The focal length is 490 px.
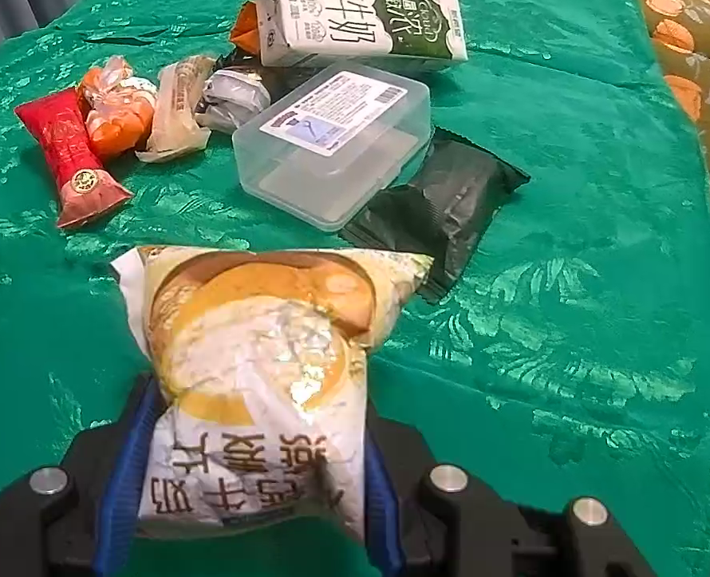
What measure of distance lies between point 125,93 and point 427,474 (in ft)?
0.873

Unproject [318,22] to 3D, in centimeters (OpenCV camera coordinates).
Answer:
(-1.2, -13.0, 21.7)

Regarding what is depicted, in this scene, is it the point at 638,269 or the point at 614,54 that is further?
the point at 614,54

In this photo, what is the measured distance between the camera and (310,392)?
0.289ft

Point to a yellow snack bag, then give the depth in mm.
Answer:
[260, 381], 88 mm

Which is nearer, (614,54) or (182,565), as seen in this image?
(182,565)

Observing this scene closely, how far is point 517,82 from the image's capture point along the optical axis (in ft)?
0.928

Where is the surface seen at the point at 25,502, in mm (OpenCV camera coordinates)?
(-50, 36, 60)

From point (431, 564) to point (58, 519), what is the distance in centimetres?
6.0

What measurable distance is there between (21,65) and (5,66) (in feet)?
0.078

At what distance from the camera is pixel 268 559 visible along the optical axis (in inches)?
5.08

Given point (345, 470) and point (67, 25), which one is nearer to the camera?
point (345, 470)

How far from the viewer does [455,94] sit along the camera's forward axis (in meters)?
0.276

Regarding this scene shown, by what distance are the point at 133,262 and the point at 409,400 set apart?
9.7 cm

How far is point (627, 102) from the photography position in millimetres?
268

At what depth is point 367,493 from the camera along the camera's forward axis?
0.275ft

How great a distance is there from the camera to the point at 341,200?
0.677 feet

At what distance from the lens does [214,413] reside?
0.279 feet
